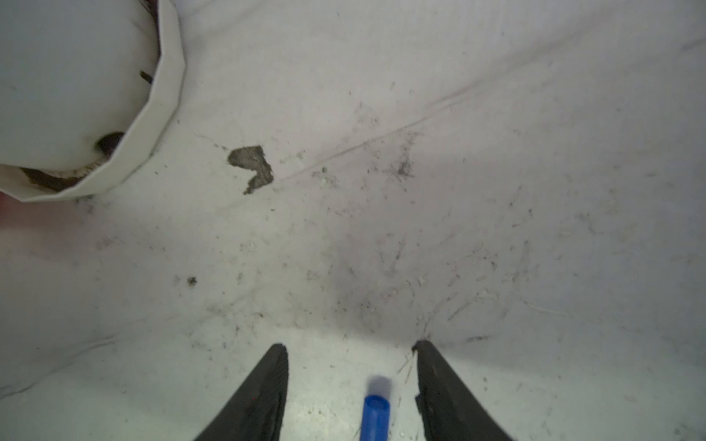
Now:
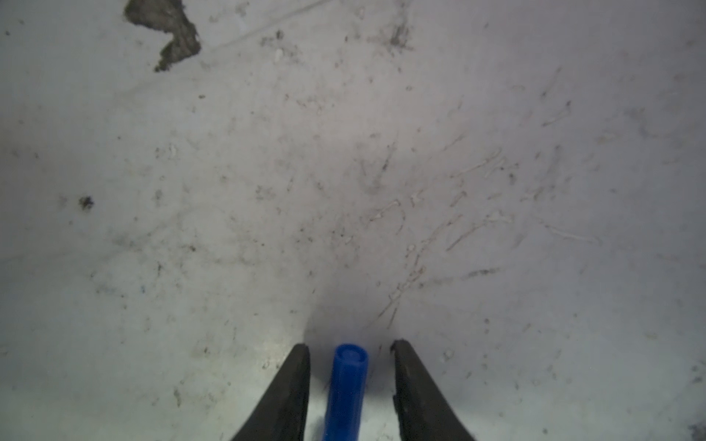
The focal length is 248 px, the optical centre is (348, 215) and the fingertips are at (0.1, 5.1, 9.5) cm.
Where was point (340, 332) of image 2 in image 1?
[368, 384]
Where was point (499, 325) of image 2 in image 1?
[495, 384]
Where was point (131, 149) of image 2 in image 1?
[224, 244]
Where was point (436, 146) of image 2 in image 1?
[434, 241]
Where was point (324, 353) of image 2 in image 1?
[356, 402]
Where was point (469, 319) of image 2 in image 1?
[470, 377]
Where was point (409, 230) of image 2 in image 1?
[418, 303]
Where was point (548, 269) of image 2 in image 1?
[530, 337]
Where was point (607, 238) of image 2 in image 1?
[577, 313]
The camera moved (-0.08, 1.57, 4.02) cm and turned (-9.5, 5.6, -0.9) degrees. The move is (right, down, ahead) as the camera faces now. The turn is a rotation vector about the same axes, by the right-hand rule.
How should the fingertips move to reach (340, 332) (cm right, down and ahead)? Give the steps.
In image 1: (368, 384)
Lens distortion: small
With the camera's turn undone = (368, 384) rotated by (9.5, -5.6, 0.9) degrees = (341, 329)
Disparity in y = 329 − 332 = -3 px, too small to triangulate
Depth ≈ 9.8 cm
Right of the camera ≈ -0.3 cm
Down from the camera ≈ 4.3 cm
From the fingertips = (right, down, depth) − fingertips = (-0.3, 4.3, 9.8) − (0.1, 5.1, 9.5) = (-0.4, -0.8, 0.3) cm
Is that point where the fingertips would close? maybe
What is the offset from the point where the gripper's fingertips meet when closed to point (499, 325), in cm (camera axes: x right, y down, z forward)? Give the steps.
In image 1: (495, 384)
Lens distortion: small
With the camera's turn undone = (495, 384) rotated by (9.5, -5.6, 0.9) degrees = (451, 325)
Disparity in x = 451 − 499 = -48 px
Pixels from centre = 451 − 348 = 103 px
Depth = (focal length × move right − pixels from centre × move ahead) ÷ disparity = (248 × (-0.08) − 103 × 4.02) ÷ (-48) = (-19.84 − 414.06) ÷ (-48) = -433.9 ÷ (-48) = 9.0 cm
Right of the camera ≈ 5.5 cm
Down from the camera ≈ 3.8 cm
From the fingertips = (right, down, depth) − fingertips = (5.5, 3.8, 9.0) − (0.1, 5.1, 9.5) = (5.4, -1.3, -0.5) cm
Is that point where the fingertips would close? no
